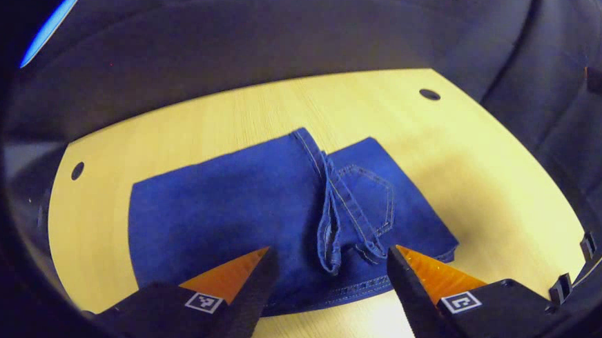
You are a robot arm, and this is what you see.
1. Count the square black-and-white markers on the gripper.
Two markers
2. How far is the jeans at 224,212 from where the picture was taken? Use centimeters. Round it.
23 centimetres
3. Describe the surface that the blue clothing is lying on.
It is lying on a light, wood-grained tabletop.
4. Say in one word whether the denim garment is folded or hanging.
Folded
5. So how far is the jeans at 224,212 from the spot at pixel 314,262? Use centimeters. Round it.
11 centimetres
